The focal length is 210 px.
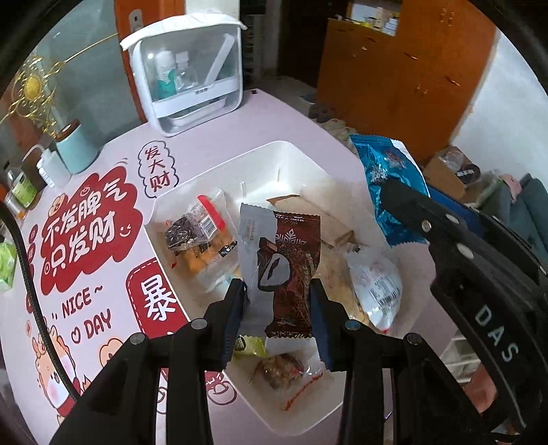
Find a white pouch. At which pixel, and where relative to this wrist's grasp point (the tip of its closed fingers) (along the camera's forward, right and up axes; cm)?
(376, 287), offset (6.7, 11.0, -2.4)

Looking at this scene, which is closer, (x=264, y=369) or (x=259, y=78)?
(x=264, y=369)

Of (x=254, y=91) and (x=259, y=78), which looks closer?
(x=254, y=91)

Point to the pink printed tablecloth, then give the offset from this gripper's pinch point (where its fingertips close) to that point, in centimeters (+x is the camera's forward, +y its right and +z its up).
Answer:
[102, 239], offset (16.7, -31.4, 2.1)

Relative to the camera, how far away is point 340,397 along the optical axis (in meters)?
0.150

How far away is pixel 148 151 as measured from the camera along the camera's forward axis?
419 millimetres

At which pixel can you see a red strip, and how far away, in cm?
(303,391), 17.5 cm

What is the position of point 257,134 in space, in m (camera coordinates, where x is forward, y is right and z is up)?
(0.456, -0.035, 0.230)

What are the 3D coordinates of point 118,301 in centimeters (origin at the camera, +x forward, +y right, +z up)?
(24.9, -23.8, -10.7)

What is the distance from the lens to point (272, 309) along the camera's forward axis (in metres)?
0.104

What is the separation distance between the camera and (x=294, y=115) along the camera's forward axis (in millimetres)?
511

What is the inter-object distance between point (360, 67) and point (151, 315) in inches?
77.80

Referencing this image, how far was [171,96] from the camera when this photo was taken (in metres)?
0.350

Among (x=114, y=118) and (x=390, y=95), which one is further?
(x=390, y=95)

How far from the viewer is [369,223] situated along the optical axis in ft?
0.822

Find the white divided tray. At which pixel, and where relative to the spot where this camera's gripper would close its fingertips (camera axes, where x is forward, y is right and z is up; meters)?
(291,154), offset (0.182, 0.030, 0.156)

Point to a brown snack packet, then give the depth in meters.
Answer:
[294,274], 0.111 meters

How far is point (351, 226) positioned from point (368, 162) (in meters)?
0.179

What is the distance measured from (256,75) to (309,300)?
324.3 cm

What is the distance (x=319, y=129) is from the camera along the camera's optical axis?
481mm

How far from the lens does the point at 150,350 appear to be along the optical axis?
6.1 centimetres

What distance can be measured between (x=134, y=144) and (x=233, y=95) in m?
0.292
